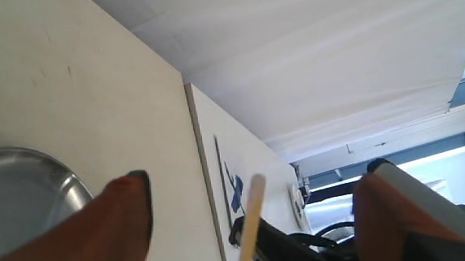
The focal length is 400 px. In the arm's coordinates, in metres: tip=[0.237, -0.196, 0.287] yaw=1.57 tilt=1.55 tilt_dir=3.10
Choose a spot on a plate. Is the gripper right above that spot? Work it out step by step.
Plate: pixel (26, 180)
Going straight down, the gripper lands: left of the picture
Error right in the picture ≈ 0.076 m
Error up in the picture ≈ 0.252 m
Picture right, in the arm's axes = (cos(yaw), sin(yaw)) = (cos(1.57), sin(1.57)) = (0.001, 1.000)
Picture up, in the arm's axes = (-sin(yaw), cos(yaw)) = (-1.000, 0.001)
Move = error right · picture right + error up · picture up = 0.076 · (0.001, 1.000) + 0.252 · (-1.000, 0.001) = (-0.252, 0.076) m
Goal = tip + move = (0.237, -0.196) + (-0.252, 0.076) = (-0.015, -0.120) m
Length of the move = √((-0.252)² + 0.076²) = 0.263 m
Lined up (within 0.02 m)? 0.263 ≥ 0.02, so no
